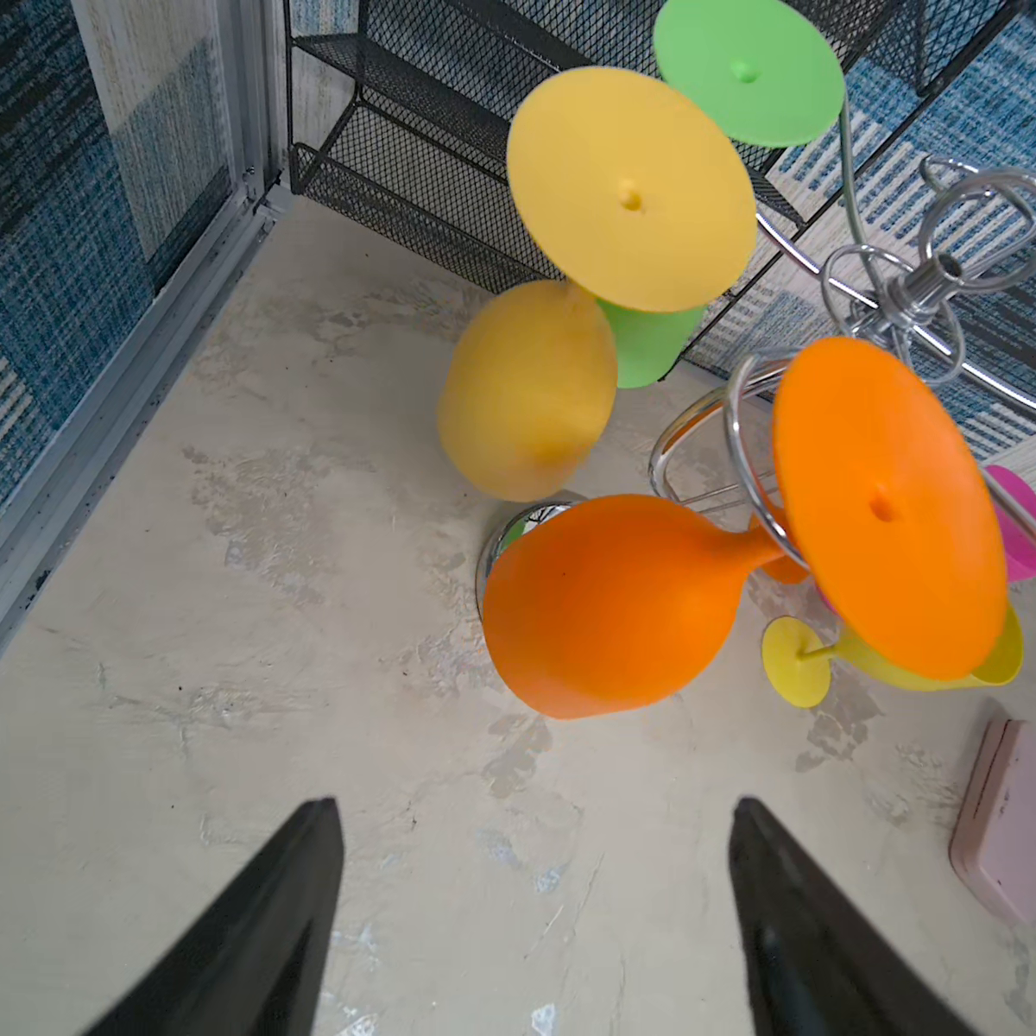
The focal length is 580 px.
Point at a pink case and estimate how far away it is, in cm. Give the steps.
Position in the image: (1014, 804)
Opposite edges: (987, 907), (1035, 728)
Apparent size = sqrt((1035 - 987)**2 + (907 - 728)**2) = 185 px
Physical size ~ 16.6 cm
Distance from the camera = focal length * physical size / apparent size = 580 * 16.6 / 185 = 52.0 cm
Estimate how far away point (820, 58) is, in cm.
22.2
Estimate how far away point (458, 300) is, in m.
0.553
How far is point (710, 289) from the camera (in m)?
0.159
